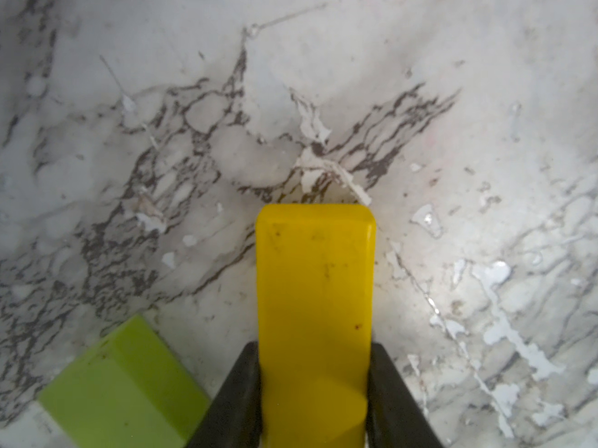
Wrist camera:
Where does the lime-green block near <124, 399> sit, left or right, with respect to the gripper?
Left.
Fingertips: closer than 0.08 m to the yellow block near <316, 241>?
Yes.
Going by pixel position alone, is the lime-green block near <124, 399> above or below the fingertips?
Below.
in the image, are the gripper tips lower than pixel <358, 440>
No.
